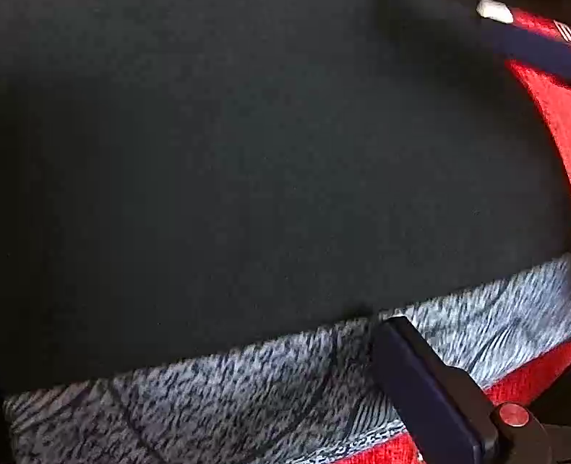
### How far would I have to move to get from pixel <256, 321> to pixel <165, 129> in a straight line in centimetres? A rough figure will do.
around 5 centimetres

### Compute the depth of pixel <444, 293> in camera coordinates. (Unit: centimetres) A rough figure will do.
around 13 centimetres

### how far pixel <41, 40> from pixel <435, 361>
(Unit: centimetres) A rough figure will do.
around 13 centimetres

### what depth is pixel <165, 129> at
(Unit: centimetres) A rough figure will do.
around 11 centimetres

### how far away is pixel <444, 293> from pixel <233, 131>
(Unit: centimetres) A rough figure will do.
around 8 centimetres

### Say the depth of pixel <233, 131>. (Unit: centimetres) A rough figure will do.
around 11 centimetres

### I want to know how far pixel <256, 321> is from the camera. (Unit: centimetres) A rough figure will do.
around 10 centimetres

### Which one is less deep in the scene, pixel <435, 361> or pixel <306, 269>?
pixel <435, 361>

